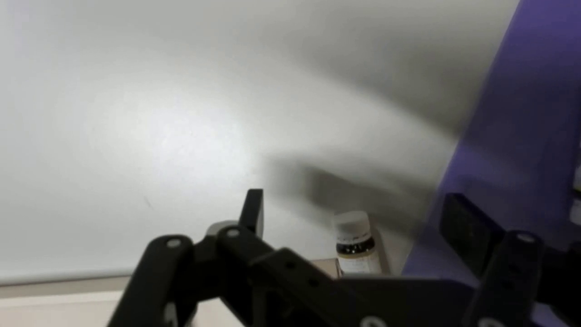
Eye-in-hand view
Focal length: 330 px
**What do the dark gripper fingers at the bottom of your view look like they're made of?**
They look like they're made of black plastic or coated metal.

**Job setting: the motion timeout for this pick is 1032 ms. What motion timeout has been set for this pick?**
The motion timeout is set to 1032 ms.

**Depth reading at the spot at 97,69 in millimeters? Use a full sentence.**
Looking through the camera, the spot at 97,69 is about 210 mm away.

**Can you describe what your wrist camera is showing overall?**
A pale, slightly shiny surface fills most of the view, with soft shadows across it and a purple area along the right side. Black gripper parts reach in from the bottom, and a small container with a white cap stands between them.

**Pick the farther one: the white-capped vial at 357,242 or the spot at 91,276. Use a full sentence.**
Measured from the camera, the farther of the white-capped vial at 357,242 and the spot at 91,276 is the spot at 91,276.

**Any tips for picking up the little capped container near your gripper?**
Grip it gently and keep it upright.

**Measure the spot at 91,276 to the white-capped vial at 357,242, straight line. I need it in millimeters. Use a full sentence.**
From the spot at 91,276 to the white-capped vial at 357,242 it is 182 mm.

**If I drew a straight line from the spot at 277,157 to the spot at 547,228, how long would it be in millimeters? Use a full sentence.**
The 3D distance between the spot at 277,157 and the spot at 547,228 comes to 169 mm.

